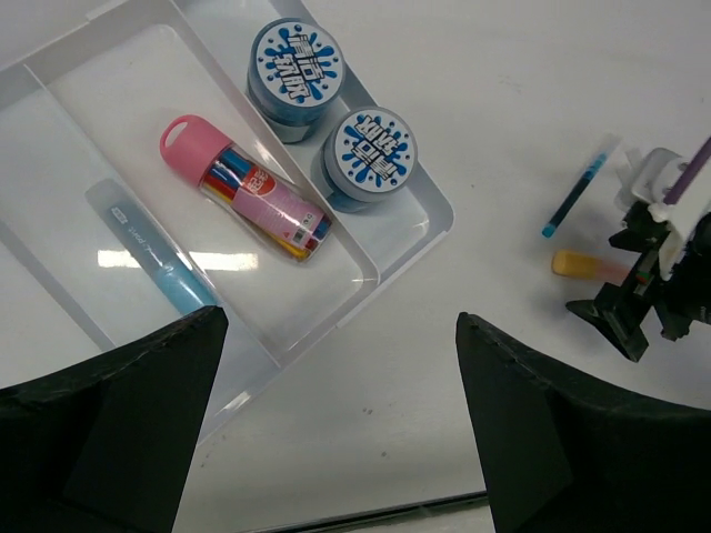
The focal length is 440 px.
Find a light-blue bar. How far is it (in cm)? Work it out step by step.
Position in the image: (150, 257)
Edge pixels: (136, 260), (164, 237)
Size in pixels = √((164 - 136)² + (260 - 237)²) = 36 px
Real size ≈ 2.7 cm
Distance from the camera = focal length · real size / size in pixels = 440 · 2.7 / 36 = 33.0 cm
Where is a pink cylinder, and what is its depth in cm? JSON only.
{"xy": [243, 189], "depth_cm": 30.1}
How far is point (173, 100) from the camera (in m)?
0.328
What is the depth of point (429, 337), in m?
0.385
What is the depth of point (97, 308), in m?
0.308
